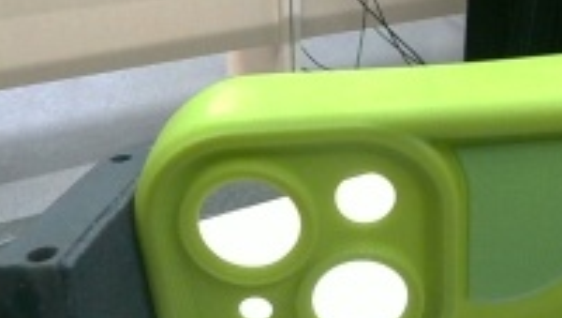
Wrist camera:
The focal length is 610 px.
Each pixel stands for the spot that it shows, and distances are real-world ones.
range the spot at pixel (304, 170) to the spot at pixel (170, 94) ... 227.7 cm
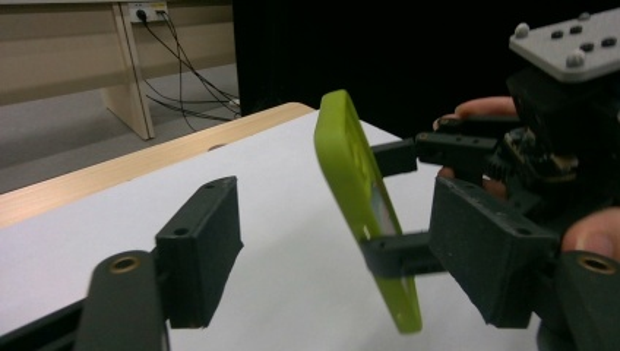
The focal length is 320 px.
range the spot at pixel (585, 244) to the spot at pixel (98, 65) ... 176.0 cm
